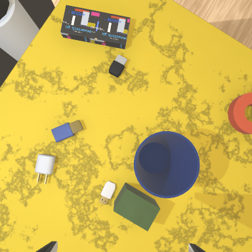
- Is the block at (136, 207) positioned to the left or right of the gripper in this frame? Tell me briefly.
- Relative to my fingers, the block at (136, 207) is on my right.
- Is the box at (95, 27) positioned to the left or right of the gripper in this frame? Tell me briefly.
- Relative to my fingers, the box at (95, 27) is on my left.
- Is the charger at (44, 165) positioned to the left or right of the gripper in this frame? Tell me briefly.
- Relative to my fingers, the charger at (44, 165) is on my left.
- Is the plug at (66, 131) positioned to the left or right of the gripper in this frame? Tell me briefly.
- Relative to my fingers, the plug at (66, 131) is on my left.
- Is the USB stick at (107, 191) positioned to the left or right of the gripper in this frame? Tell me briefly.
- Relative to my fingers, the USB stick at (107, 191) is on my left.
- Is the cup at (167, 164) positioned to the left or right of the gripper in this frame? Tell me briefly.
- Relative to my fingers, the cup at (167, 164) is on my right.
